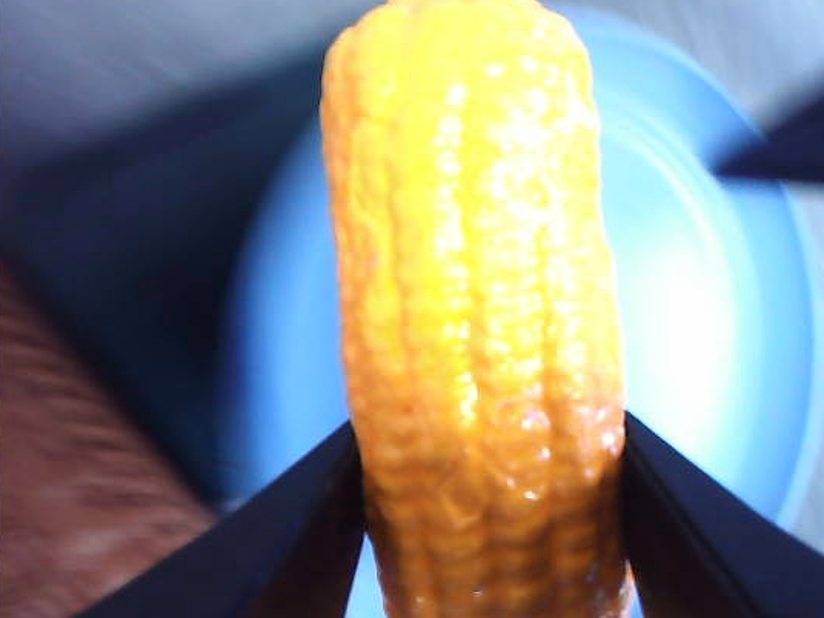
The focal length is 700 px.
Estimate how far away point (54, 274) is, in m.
0.275
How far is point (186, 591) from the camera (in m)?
0.073
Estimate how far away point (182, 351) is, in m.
0.285
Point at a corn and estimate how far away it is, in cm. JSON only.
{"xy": [460, 119], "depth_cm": 9.4}
